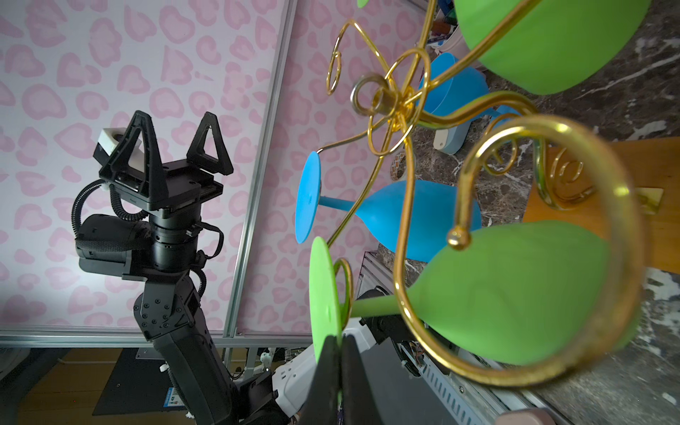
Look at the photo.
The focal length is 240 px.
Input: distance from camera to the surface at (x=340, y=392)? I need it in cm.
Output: 7.7
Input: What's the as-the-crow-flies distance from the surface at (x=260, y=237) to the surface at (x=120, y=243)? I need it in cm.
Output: 40.7
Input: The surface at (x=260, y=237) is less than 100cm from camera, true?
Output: Yes
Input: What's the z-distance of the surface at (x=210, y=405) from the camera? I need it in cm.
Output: 35.3
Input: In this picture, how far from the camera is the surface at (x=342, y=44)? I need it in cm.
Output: 66.8
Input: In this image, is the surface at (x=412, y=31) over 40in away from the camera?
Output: No
